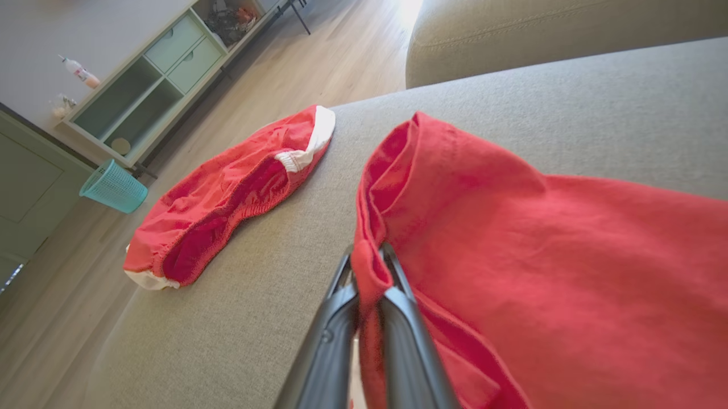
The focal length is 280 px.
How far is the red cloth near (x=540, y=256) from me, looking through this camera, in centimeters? 12.9 centimetres
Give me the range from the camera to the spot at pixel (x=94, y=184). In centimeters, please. 145.9 centimetres
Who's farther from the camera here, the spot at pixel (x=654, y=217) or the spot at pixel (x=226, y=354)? the spot at pixel (x=226, y=354)
